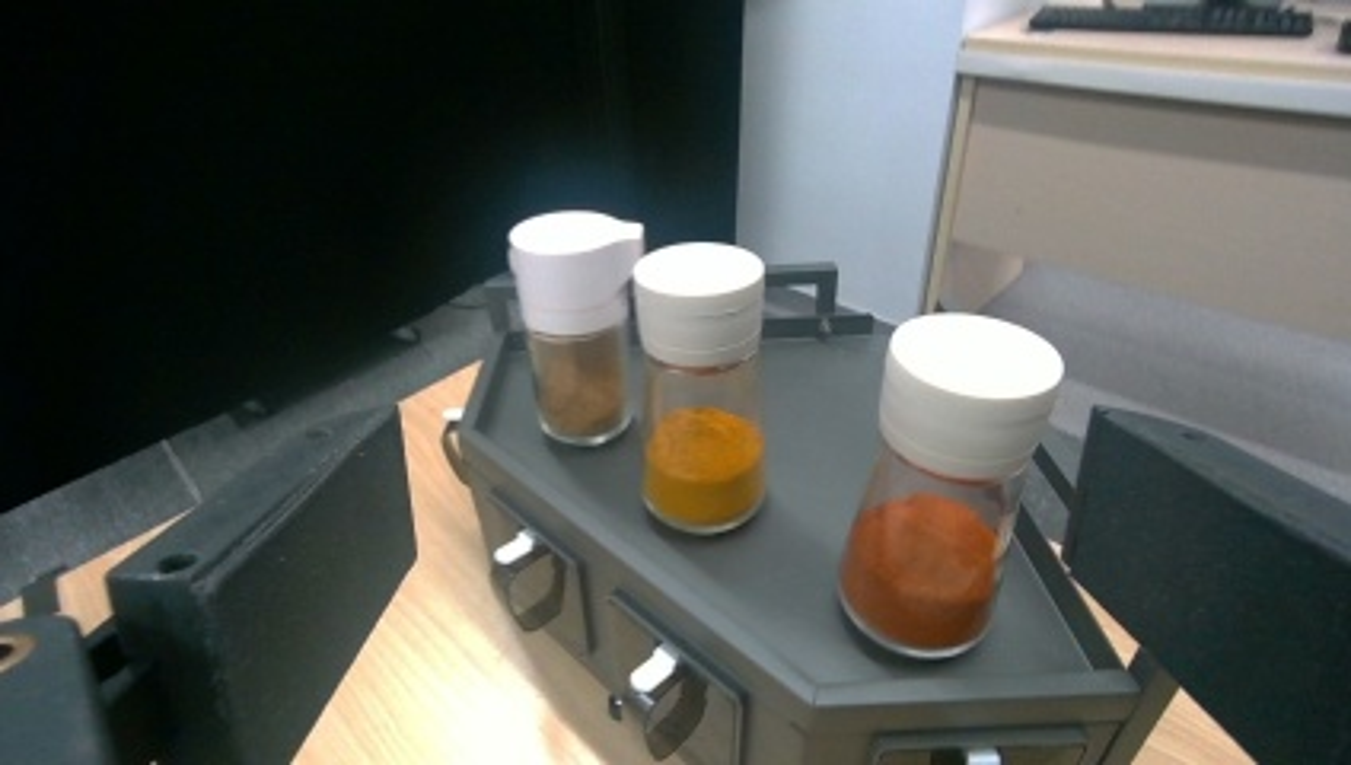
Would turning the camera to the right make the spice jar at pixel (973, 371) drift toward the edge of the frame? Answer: No
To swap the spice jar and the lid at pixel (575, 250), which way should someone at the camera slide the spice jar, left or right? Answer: Left
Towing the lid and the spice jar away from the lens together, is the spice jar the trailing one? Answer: Yes
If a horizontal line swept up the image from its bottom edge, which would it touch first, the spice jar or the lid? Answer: The spice jar
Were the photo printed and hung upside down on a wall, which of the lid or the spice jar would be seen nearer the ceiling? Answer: The spice jar
